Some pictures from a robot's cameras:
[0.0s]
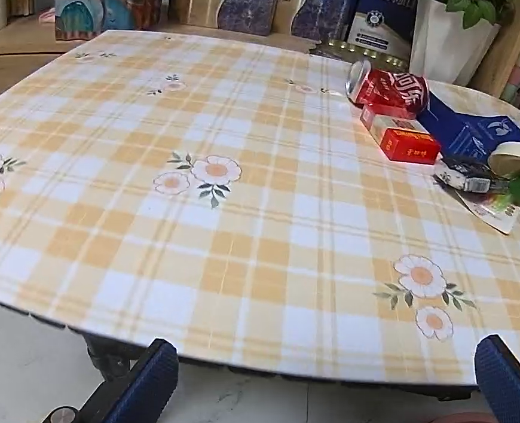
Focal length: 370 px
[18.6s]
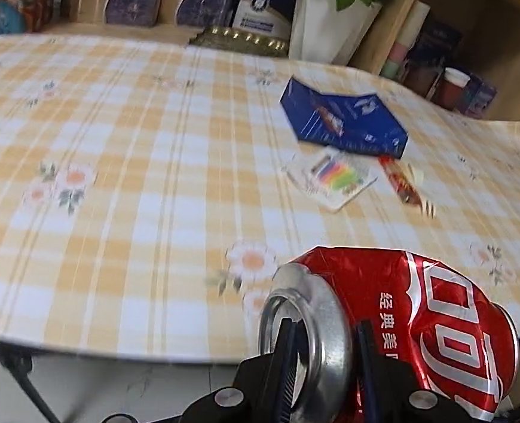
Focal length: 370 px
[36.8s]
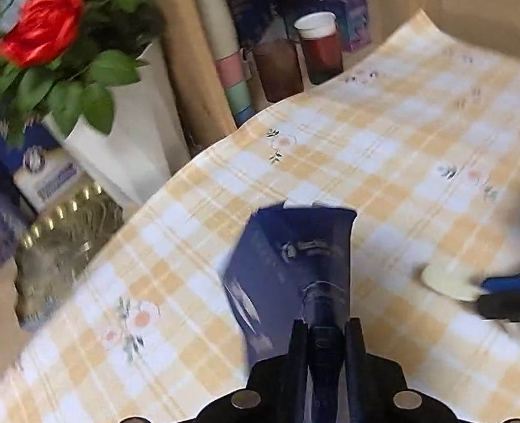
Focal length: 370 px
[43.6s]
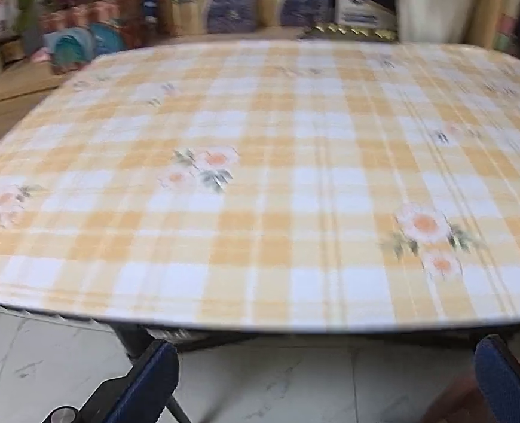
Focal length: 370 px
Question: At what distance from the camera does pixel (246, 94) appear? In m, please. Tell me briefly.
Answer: Pixel (246, 94) sits about 0.414 metres away.

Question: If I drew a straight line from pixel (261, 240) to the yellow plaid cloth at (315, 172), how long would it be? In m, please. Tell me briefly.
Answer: Looks like 0.084 metres.

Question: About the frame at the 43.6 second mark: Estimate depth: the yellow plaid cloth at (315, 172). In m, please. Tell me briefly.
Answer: 0.288 metres from the camera.

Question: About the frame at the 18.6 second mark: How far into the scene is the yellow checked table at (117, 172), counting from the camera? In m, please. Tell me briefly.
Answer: About 0.317 metres from the camera.

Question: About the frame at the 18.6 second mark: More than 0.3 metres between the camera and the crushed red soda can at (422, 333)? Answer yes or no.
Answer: no

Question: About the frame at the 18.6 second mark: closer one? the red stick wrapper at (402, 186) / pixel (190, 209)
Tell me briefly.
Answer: Pixel (190, 209) is closer.

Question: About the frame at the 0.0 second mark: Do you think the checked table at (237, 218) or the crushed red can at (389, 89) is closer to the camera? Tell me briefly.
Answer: That's the checked table.

